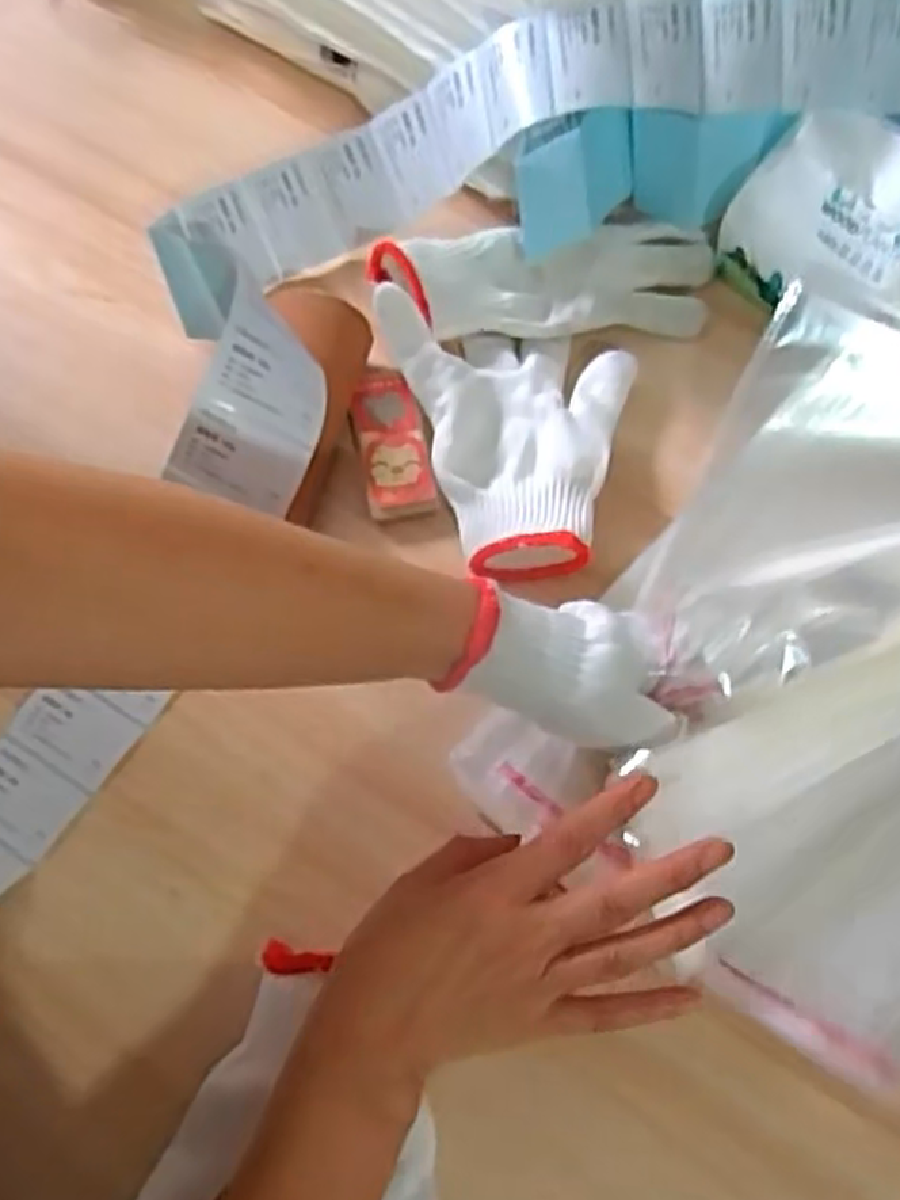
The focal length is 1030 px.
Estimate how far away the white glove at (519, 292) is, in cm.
58.9
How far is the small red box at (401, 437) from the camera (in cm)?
57.3
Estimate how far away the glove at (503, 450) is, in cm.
54.7
